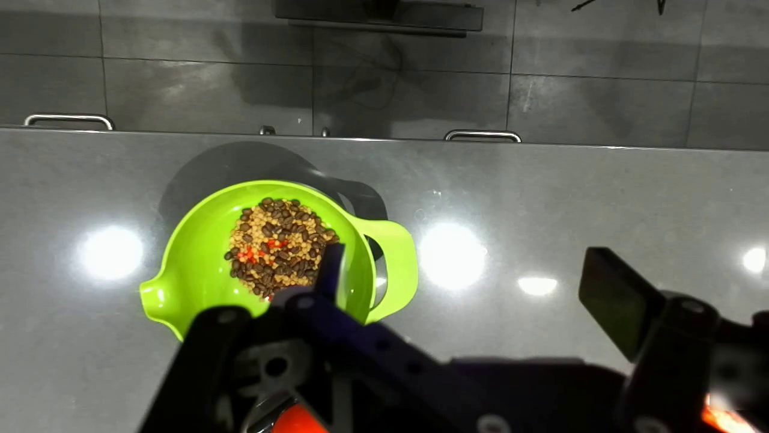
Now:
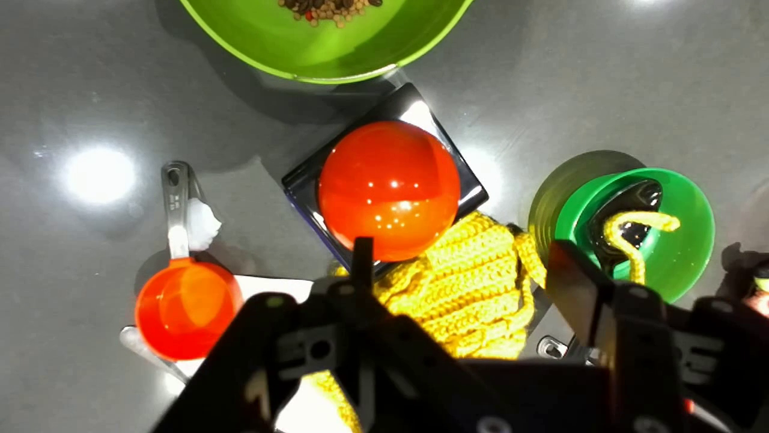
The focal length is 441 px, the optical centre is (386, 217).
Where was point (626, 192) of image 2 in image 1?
hidden
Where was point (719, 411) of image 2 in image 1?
on the gripper
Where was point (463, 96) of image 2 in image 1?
hidden
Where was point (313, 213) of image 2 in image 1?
out of view
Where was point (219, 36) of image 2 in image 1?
hidden
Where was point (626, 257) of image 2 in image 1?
out of view
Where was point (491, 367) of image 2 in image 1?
on the gripper
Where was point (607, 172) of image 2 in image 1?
hidden
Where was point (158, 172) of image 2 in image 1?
hidden
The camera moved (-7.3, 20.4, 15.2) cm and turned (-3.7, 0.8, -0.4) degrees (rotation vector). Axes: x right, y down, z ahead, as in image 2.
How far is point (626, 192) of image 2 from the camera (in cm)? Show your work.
Same point in image 1: hidden, so can't triangulate
Depth ≈ 35.5 cm
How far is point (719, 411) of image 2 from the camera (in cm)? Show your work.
Same point in image 1: it moves with the camera, so can't triangulate
Depth ≈ 11.1 cm
